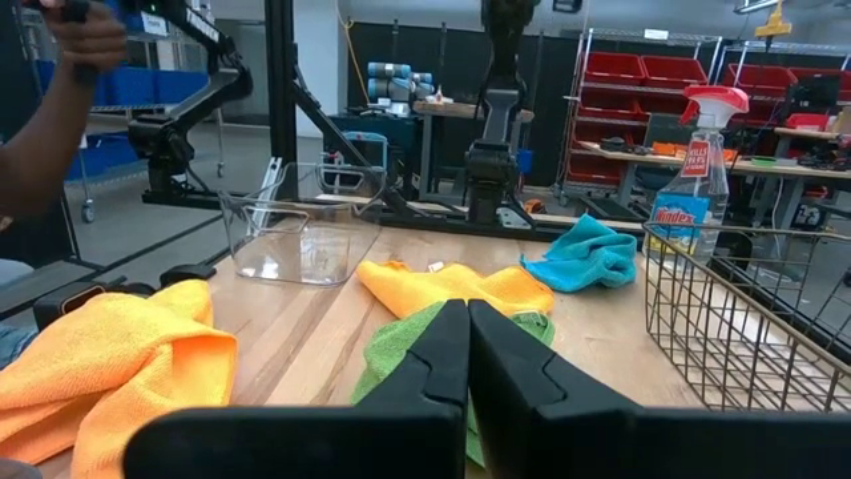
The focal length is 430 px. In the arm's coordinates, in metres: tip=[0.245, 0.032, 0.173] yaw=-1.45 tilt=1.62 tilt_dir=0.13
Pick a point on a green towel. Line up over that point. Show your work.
Green towel: pixel (394, 338)
Where the gripper would land: below the image
Offset right in the image ≈ -0.031 m
Offset up in the image ≈ 0.178 m
Image right, in the arm's axes = (cos(yaw), sin(yaw)) = (cos(-1.45), sin(-1.45)) = (0.121, -0.993)
Image up, in the arm's axes = (-sin(yaw), cos(yaw)) = (0.993, 0.121)
Move = offset right × image right + offset up × image up = -0.031 × (0.121, -0.993) + 0.178 × (0.993, 0.121) = (0.173, 0.052) m
Goal = tip + move = (0.245, 0.032) + (0.173, 0.052) = (0.418, 0.084) m
Length of the move = √(0.173² + 0.052²) = 0.181 m
Lined up to begin with (within 0.02 m)? 0.181 ≥ 0.02, so no
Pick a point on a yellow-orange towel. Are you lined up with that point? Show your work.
Yellow-orange towel: pixel (408, 290)
Where the gripper would land: below the image
Offset right in the image ≈ -0.026 m
Offset up in the image ≈ 0.334 m
Image right, in the arm's axes = (cos(yaw), sin(yaw)) = (cos(-1.45), sin(-1.45)) = (0.121, -0.993)
Image up, in the arm's axes = (-sin(yaw), cos(yaw)) = (0.993, 0.121)
Move = offset right × image right + offset up × image up = -0.026 × (0.121, -0.993) + 0.334 × (0.993, 0.121) = (0.329, 0.066) m
Goal = tip + move = (0.245, 0.032) + (0.329, 0.066) = (0.574, 0.098) m
Length of the move = √(0.329² + 0.066²) = 0.336 m
Lined up (within 0.02 m)? 0.336 ≥ 0.02, so no
